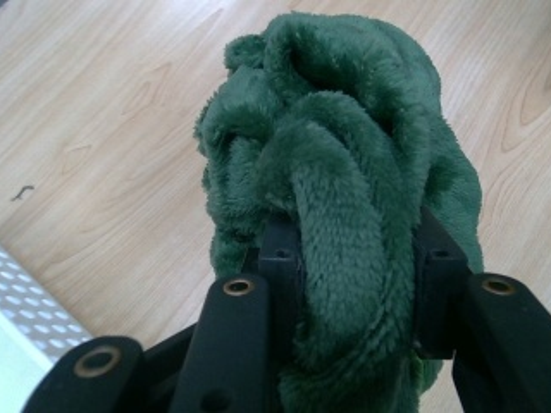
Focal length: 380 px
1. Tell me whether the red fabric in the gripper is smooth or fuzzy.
The fabric in the gripper is green, not red, and it looks fuzzy.
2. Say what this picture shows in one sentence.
A black gripper holds a crumpled, fluffy green cloth above a light wood-grain surface.
3. Work out how far pixel x=121, y=202 is from the camera's viewpoint. Round it.
That's 30 centimeters.
4. distance camera the cloth at x=346, y=190
Round it.
Around 7 centimeters.
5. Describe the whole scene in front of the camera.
A black gripper is holding a bunched-up, fuzzy dark green cloth between its jaws. Below it is a light wood-grain surface with a small dark squiggly mark or scrap on the left. A pale object with a dotted, patterned edge sits in the lower left corner.
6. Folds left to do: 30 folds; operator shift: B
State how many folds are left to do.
30 folds
7. How far would I have to move to get from pixel x=498, y=38 to pixel x=345, y=195 in a straight line? Round it.
Somewhere around 31 centimeters.
8. Straight-line distance, pixel x=283, y=240 to pixel x=121, y=202? Round it.
It comes to 26 centimeters.
